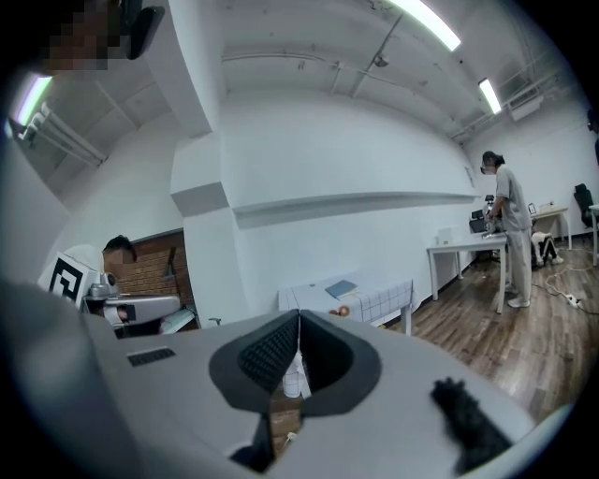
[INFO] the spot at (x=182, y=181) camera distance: 78.7 centimeters
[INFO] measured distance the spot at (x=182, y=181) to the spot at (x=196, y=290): 79.4 centimeters
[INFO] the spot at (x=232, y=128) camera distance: 105.5 centimeters
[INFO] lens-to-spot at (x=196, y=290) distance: 86.5 centimeters
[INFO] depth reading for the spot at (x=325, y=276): 123.6 centimeters
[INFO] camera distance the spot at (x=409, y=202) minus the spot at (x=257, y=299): 41.7 centimeters
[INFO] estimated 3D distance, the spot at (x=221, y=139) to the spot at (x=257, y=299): 135.7 centimeters
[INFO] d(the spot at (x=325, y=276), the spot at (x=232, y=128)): 164.4 centimeters
